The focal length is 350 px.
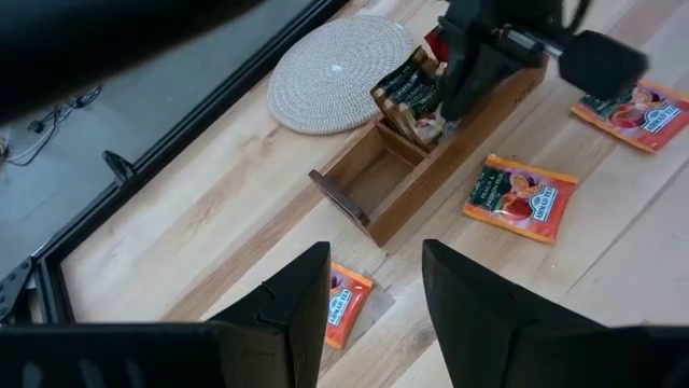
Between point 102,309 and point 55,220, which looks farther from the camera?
point 55,220

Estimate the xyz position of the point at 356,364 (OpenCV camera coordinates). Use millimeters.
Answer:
(9, 138, 286)

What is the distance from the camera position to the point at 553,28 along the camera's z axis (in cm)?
22.6

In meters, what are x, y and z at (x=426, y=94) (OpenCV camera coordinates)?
(0.071, -0.091, 0.309)

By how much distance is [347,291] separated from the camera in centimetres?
31.1

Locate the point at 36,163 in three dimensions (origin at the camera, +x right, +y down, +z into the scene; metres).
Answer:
(-2.000, -0.219, 2.224)

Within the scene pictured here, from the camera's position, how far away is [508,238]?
0.956 ft

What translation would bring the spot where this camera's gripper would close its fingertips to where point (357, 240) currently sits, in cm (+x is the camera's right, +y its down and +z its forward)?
(0.1, 2.3, 22.7)

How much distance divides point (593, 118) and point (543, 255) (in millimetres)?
139

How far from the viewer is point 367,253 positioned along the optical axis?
32.8 centimetres

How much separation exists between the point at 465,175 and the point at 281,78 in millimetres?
283

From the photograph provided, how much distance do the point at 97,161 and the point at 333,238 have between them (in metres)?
2.222

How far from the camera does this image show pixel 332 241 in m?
0.345

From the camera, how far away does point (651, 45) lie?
1.071 feet

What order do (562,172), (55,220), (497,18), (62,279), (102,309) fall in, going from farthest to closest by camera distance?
(55,220) > (62,279) > (102,309) > (562,172) > (497,18)

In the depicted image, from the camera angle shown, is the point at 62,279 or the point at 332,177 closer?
the point at 332,177

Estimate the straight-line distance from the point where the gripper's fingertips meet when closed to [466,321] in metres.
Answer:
0.039

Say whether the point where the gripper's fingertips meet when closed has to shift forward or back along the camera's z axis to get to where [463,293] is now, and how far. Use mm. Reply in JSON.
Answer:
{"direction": "back", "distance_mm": 34}

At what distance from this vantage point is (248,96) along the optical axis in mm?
489

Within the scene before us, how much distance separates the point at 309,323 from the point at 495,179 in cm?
28.2

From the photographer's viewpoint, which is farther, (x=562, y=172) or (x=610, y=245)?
(x=562, y=172)

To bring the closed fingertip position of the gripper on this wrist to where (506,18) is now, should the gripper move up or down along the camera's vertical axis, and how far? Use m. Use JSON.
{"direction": "up", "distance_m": 0.138}

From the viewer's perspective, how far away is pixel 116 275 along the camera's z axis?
419 millimetres

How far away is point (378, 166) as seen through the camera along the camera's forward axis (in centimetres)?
35.8

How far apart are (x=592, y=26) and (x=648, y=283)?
0.265 meters

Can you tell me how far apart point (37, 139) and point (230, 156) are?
9.021 feet

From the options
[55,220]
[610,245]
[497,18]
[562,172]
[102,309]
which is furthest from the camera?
[55,220]
